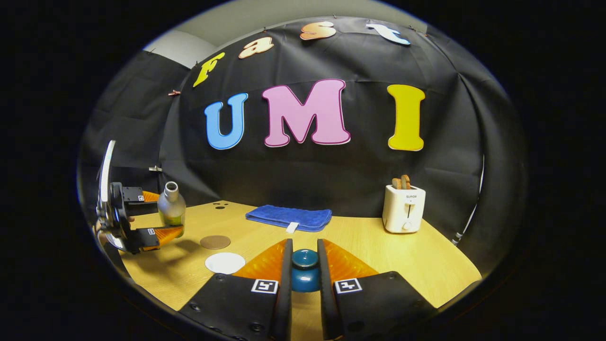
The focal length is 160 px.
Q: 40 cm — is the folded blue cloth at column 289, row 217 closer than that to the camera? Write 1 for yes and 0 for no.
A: 0
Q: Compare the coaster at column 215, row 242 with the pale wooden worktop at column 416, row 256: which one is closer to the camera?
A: pale wooden worktop
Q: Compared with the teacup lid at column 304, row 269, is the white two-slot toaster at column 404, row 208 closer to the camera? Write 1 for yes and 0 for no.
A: 0
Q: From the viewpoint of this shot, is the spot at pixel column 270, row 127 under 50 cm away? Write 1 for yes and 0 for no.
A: 0
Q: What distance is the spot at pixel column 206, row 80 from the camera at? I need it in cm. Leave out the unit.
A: 79.9
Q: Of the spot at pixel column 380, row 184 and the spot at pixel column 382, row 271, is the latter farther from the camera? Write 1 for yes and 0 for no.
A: 0
